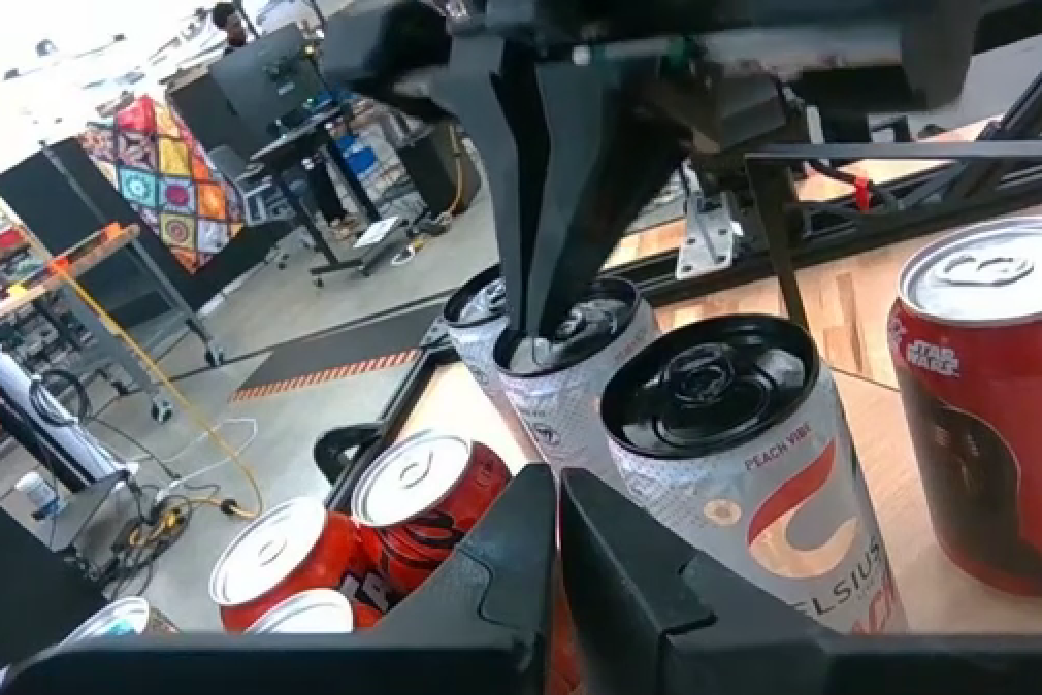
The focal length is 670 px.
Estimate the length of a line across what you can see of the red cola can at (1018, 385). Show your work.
Physical span ≈ 12.9 cm
Edge pixels: (1018, 219), (1018, 592)
Span in pixels = 592 − 219 = 373 px
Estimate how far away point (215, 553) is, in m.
2.414
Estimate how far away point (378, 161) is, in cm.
488.7
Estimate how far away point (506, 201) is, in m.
0.199
